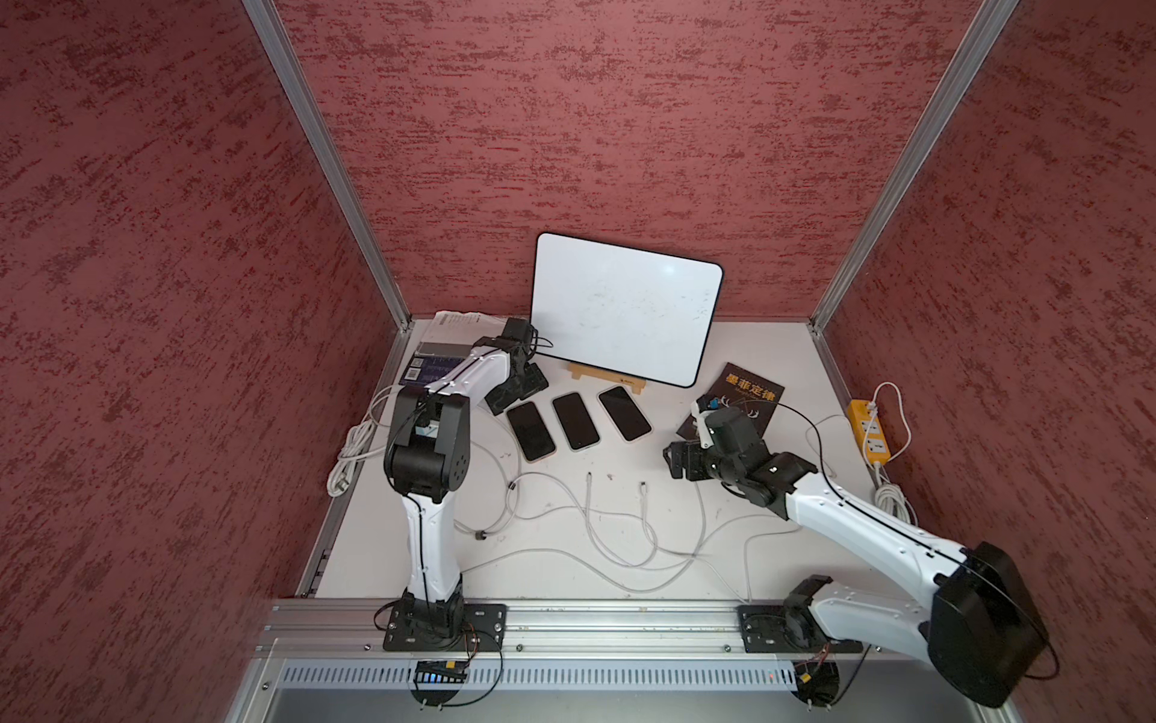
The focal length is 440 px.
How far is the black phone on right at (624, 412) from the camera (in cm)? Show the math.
Real size ≈ 15.0 cm
Opposite edges: (606, 388), (641, 437)
Size in pixels = sqrt((641 - 606)^2 + (437 - 388)^2) = 60 px
Distance from the camera = focal length * real size / size in pixels = 440 * 15.0 / 60 = 110.0 cm
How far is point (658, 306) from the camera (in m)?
0.968
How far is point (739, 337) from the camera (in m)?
1.223
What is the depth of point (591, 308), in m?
1.002
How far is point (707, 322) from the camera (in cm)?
95.2
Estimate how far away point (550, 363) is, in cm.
108.7
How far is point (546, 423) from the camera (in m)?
1.016
